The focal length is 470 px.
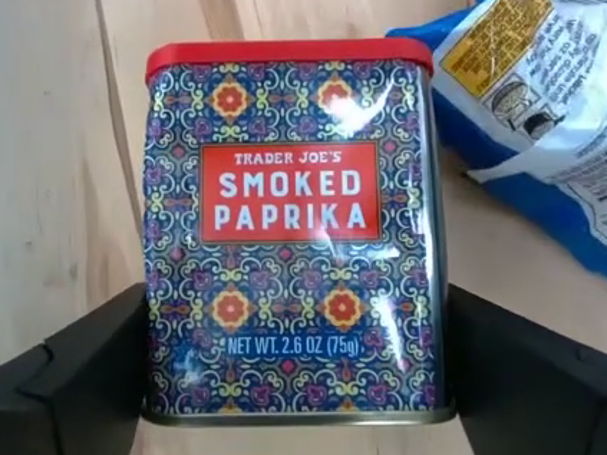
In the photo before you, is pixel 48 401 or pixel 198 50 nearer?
pixel 48 401

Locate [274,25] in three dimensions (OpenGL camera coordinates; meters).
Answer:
(-0.009, 0.065, -0.148)

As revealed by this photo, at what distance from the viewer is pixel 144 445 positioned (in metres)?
0.126

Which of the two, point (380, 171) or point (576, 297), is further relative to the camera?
point (576, 297)

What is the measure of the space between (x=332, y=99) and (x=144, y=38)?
0.083 meters

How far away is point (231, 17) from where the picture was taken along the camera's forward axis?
0.147m

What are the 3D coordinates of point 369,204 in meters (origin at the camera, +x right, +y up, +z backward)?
(0.012, 0.004, -0.092)

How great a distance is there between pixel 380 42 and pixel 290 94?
0.069ft

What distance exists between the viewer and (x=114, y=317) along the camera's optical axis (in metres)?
0.082

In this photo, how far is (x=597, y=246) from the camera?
0.431ft

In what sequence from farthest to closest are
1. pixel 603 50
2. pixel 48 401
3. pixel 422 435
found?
pixel 422 435 > pixel 603 50 > pixel 48 401

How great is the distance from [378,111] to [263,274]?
0.039 metres

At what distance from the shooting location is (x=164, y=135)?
90 millimetres

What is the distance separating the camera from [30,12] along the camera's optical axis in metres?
0.141

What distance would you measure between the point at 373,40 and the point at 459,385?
71mm

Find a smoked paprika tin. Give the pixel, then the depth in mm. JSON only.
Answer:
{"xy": [290, 217], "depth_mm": 91}

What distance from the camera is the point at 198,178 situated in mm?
90

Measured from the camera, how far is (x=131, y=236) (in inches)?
5.28
